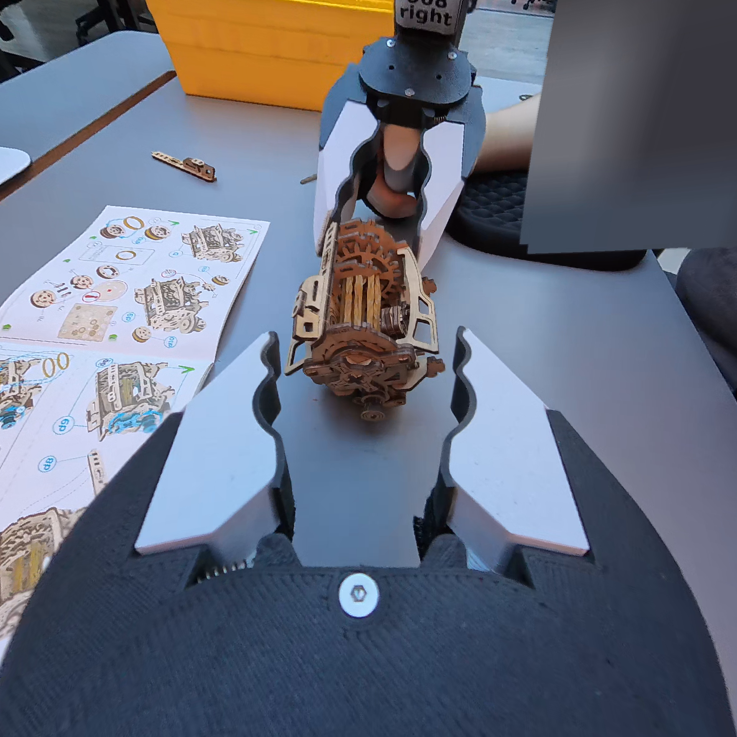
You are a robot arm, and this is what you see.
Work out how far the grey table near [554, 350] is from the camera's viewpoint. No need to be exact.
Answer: 239 mm.
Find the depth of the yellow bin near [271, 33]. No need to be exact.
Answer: 368 mm.
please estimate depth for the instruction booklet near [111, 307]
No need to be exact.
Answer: 223 mm.
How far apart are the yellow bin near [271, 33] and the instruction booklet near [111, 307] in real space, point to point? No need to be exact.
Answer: 370 mm.
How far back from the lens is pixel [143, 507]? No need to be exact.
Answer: 67 mm.
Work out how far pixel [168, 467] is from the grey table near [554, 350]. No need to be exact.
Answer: 243 mm.
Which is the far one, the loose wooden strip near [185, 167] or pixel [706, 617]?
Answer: The loose wooden strip near [185, 167].
